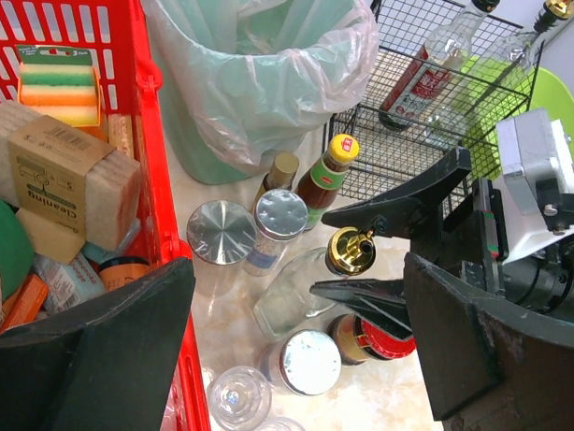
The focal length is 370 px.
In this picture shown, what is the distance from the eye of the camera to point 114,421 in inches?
3.42

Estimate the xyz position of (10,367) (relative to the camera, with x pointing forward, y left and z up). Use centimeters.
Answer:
(5.7, 4.3, -2.4)

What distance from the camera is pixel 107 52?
1.372ft

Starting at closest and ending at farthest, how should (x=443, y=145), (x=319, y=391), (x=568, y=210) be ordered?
(x=568, y=210)
(x=319, y=391)
(x=443, y=145)

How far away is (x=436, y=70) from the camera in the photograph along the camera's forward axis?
0.51m

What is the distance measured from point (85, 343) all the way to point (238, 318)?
418 millimetres

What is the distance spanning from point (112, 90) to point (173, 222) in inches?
11.29

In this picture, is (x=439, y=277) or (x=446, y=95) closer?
(x=439, y=277)

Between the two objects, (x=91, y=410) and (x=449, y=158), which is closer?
(x=91, y=410)

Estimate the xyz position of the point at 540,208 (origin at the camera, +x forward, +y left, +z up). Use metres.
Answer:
(0.171, -0.122, 0.003)

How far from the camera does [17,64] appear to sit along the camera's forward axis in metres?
0.40

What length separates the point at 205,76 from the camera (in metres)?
0.33

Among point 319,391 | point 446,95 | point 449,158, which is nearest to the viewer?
point 449,158

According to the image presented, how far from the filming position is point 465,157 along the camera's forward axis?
238 mm

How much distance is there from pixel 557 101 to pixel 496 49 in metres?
0.40

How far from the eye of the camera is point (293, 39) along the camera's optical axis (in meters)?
0.47

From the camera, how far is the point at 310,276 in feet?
1.00

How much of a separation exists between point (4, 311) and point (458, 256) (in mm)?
418

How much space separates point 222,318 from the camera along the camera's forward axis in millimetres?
473

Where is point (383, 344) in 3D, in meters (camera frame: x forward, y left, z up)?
(0.369, -0.099, -0.132)

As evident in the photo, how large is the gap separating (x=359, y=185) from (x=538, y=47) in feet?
1.04

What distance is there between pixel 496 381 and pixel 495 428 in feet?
0.04
